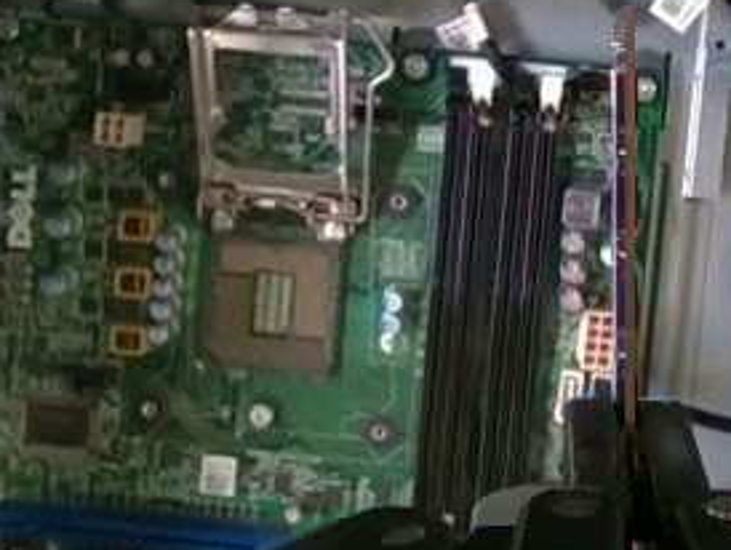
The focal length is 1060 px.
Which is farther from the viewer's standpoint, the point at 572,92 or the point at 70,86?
the point at 70,86

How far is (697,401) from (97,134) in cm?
21.2

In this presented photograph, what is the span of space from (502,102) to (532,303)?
0.064 meters

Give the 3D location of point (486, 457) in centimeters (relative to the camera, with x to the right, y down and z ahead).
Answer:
(3.9, 5.8, 34.4)

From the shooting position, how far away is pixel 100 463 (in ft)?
1.229

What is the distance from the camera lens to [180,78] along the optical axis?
0.347 metres

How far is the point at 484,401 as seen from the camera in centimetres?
34.2

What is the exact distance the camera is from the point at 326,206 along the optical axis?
341 mm

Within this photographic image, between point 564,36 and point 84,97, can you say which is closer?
point 564,36

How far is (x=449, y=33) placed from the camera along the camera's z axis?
336 mm

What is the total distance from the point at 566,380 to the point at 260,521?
0.112m

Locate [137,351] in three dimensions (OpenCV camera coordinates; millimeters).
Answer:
(-71, 23, 358)

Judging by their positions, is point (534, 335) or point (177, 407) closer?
point (534, 335)

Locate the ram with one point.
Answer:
(622, 214)

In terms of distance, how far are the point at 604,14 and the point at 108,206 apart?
0.172 metres

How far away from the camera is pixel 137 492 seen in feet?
1.227

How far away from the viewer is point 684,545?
0.370 feet

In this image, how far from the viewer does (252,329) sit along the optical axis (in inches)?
13.98
